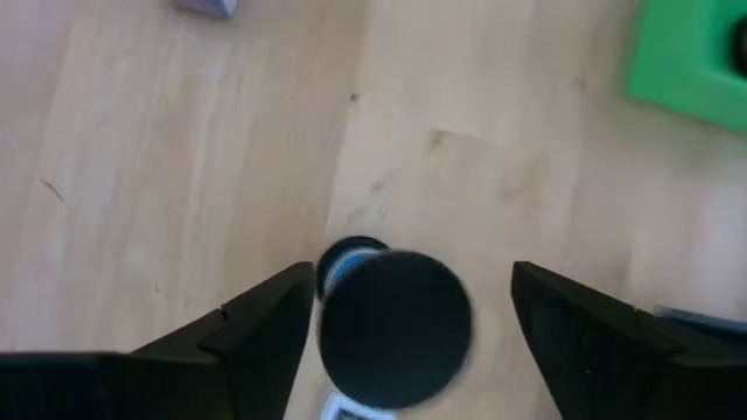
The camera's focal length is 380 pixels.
(1) How do I reposition the tool tip sideways and up or down so it's aimed at the green tray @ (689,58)? [centimeters]
Solution: right: 15.0, then up: 6.2
(2) Before grasping the dark-capped hourglass, what lateral and vertical alignment move is needed? [centimeters]
Solution: left: 0.5, then down: 1.2
(3) How far from the camera would you say the green tray is? [centimeters]
Solution: 19.1
